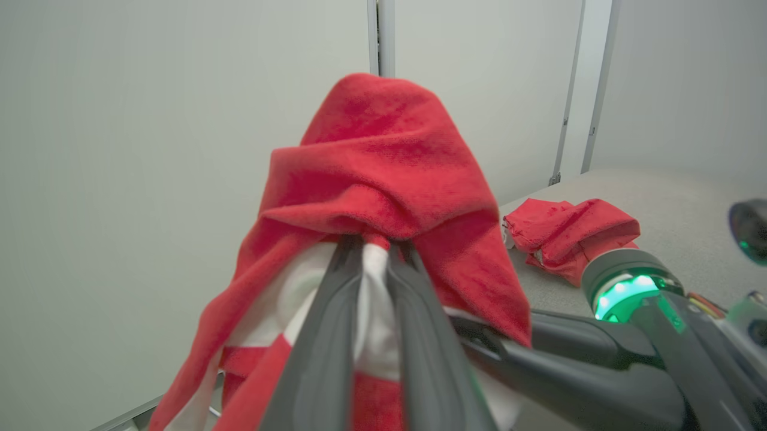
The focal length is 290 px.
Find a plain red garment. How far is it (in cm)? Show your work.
Pixel: (563, 232)
Opposite edges: (526, 261), (610, 204)
Apparent span = √((610 - 526)² + (261 - 204)²) = 102 px
Real span ≈ 14.7 cm
Depth = focal length · real span / apparent span = 290 · 14.7 / 102 = 41.8 cm
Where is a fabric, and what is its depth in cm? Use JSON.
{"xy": [379, 178], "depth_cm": 8.7}
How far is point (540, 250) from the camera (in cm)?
45.2
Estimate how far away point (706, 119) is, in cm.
87.3
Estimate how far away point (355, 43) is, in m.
0.658
